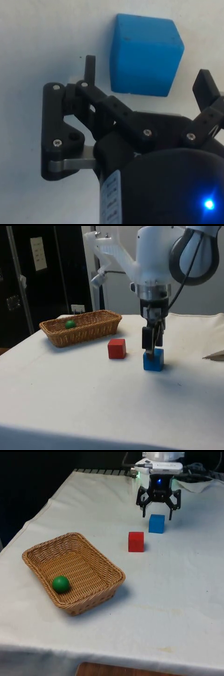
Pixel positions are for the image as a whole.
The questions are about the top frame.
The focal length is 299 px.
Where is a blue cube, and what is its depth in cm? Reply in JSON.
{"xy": [145, 54], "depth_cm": 23.2}
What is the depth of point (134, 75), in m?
0.245
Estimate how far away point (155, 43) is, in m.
0.229
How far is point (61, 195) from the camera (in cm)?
42.3
